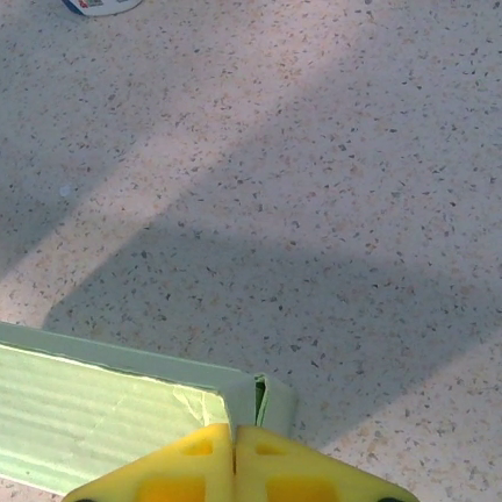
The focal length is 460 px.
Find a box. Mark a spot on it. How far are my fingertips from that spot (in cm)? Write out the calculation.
Where the fingertips would meet: pixel (236, 452), depth ≈ 9.3 cm
Box: pixel (48, 411), depth ≈ 12.2 cm
Ahead = object depth - fingertip depth = 12.2 - 9.3 = 2.9 cm
Right of the fingertips ≈ -5.0 cm
Down from the fingertips ≈ 0.0 cm
Distance = sqrt(ahead^2 + right^2 + down^2) = sqrt(2.9^2 + (-5.0)^2 + 0.0^2) = 5.8 cm
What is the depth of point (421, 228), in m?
0.225
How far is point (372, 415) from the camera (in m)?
0.202
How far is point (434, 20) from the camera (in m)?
0.264
